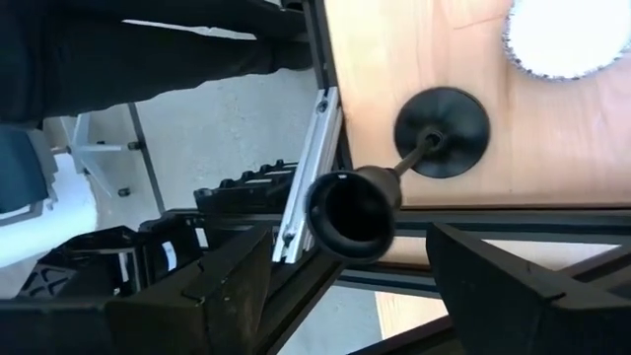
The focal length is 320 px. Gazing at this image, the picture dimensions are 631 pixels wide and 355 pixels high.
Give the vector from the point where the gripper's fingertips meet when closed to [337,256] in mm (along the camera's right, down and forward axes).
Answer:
(-3, 9, 2)

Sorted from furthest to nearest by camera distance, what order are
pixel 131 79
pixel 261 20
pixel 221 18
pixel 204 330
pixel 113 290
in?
pixel 261 20, pixel 221 18, pixel 131 79, pixel 113 290, pixel 204 330

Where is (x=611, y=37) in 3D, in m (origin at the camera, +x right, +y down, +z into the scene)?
(0.146, -0.069, 0.156)

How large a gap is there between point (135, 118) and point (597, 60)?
1999 millimetres

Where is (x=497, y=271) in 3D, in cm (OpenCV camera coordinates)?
(4.0, 2.1, 7.0)

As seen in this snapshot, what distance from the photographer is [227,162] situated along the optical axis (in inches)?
58.68

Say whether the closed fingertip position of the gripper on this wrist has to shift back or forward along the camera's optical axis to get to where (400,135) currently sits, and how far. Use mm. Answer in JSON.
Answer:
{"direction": "forward", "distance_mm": 138}

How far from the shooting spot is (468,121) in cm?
21.8

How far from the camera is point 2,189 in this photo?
1526 mm

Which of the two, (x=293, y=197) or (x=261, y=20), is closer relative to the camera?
(x=293, y=197)

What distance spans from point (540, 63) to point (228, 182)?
1.209 ft

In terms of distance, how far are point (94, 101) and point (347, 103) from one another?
1.920 feet

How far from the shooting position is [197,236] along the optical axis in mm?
398

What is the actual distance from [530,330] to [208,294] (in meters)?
0.062

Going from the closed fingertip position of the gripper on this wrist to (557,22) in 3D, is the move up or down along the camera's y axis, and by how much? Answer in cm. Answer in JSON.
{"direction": "up", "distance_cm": 10.0}

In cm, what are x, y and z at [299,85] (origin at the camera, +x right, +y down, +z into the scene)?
(-6.6, -34.3, 117.3)

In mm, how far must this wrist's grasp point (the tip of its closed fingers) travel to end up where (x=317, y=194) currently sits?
16

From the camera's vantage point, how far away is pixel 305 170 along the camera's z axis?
25.2 cm

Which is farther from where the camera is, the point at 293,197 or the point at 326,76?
the point at 326,76

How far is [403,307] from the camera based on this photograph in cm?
28.8

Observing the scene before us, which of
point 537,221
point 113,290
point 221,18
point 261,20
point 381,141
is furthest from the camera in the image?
point 261,20

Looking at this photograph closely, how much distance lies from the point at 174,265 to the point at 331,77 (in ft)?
0.953

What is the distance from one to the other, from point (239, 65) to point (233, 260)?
35.95 inches

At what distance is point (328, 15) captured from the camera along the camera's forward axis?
258 millimetres

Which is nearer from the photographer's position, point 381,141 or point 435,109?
point 435,109

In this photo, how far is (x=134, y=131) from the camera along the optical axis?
5.927 feet

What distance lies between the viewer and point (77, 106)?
0.602 m
